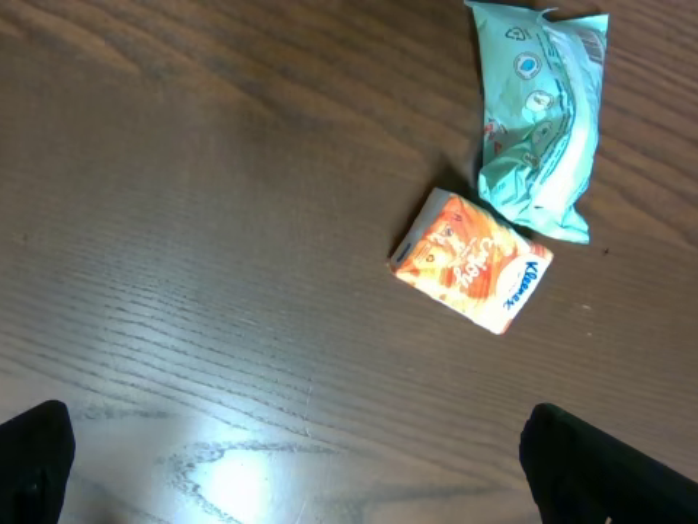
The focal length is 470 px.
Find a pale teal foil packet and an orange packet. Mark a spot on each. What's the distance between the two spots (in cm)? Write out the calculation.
Pale teal foil packet: pixel (541, 53), depth ≈ 22.8 cm
Orange packet: pixel (463, 259), depth ≈ 24.7 cm
Offset across the image ≈ 10.6 cm
Depth offset = 24.7 − 22.8 = 1.9 cm
Distance = √(offset across the image² + depth offset²) = √(10.6² + 1.9²) = 10.8 cm
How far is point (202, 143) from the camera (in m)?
0.257
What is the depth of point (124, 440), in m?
0.282
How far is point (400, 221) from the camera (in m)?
0.272
